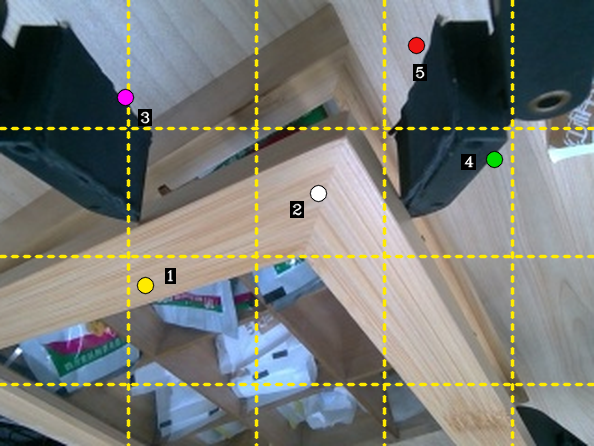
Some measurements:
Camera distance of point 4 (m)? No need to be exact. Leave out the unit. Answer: 0.22
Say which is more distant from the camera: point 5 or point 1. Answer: point 5
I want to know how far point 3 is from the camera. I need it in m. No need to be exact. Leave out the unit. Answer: 0.20
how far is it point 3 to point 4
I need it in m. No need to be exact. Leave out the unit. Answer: 0.20
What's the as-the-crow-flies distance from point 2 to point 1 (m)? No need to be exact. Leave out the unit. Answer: 0.06
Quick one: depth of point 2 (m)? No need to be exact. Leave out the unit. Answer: 0.09
